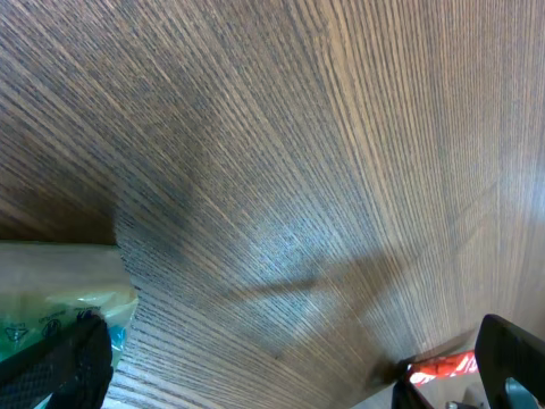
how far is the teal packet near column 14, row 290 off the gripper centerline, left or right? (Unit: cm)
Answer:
left by 6.0
